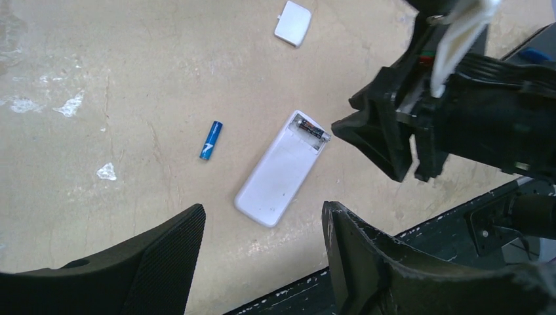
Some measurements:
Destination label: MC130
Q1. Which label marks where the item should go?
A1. The item should go to MC130.

Q2. Find which of pixel (539, 98) and pixel (109, 52) lies farther from the camera.
A2. pixel (109, 52)

Q3. I need the depth offset of pixel (479, 230) relative to pixel (22, 203), please.
A3. about 170 mm

Q4. What's the camera depth reading for the blue battery at (211, 140)?
A4. about 297 mm

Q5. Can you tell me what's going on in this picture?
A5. A white device with an open compartment holding a dark battery lies on a worn surface near a loose blue battery and a small white piece, with a black robotic hand or gripper reaching in from the right and two dark gripper fingers at the bottom edge.

Q6. Of the two, pixel (299, 281) and pixel (518, 44), which one is farther back?
A6. pixel (518, 44)

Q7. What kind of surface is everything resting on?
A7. Things are resting on a scuffed, beige-grey surface with some pale worn patches.

